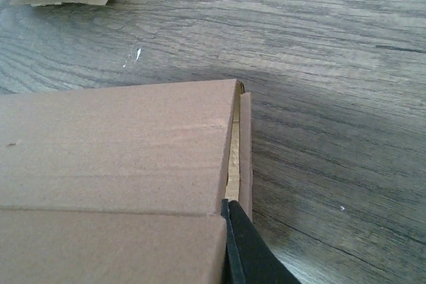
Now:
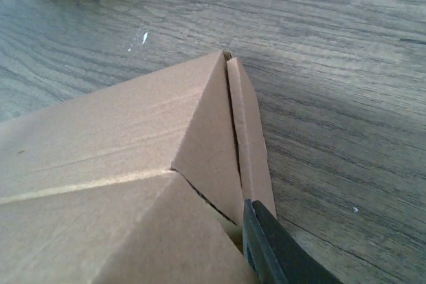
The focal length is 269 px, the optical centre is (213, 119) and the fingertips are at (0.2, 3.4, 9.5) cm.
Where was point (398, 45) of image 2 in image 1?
[374, 51]
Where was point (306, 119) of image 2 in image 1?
[292, 124]
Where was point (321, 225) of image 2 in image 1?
[311, 224]
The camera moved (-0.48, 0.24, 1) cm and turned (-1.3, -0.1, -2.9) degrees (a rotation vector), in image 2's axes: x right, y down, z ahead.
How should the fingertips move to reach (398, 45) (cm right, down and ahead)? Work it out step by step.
Match in image 1: (374, 51)
Lens distortion: small
With the camera's turn undone = (374, 51) rotated by (1.3, 0.1, 2.9) degrees = (379, 53)
Parallax in x = 379 - 398 = -19 px
Pixels from centre = 379 - 213 = 166 px
Depth = (focal length * move right - pixels from centre * move ahead) / parallax = (269 * (-0.48) - 166 * 1) / (-19) = (-129.12 - 166) / (-19) = -295.12 / (-19) = 15.5 cm
Right of the camera: about 10.8 cm
Down from the camera: about -4.4 cm
From the fingertips = (right, down, depth) - fingertips = (10.8, -4.4, 15.5) - (0.2, 3.4, 9.5) = (10.6, -7.8, 6.0) cm
Is that point where the fingertips would close? no
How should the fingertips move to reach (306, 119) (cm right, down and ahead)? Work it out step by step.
Match in image 1: (292, 124)
Lens distortion: small, but the point shifts too little to triangulate reliably
Estimated depth: about 16.4 cm
Right of the camera = (x - centre x) * depth / focal length = (306 - 213) * 16.4 / 269 = 5.7 cm
Down from the camera = (y - centre y) * depth / focal length = (119 - 119) * 16.4 / 269 = 0.0 cm
From the fingertips = (right, down, depth) - fingertips = (5.7, 0.0, 16.4) - (0.2, 3.4, 9.5) = (5.5, -3.4, 6.9) cm
Is that point where the fingertips would close? no
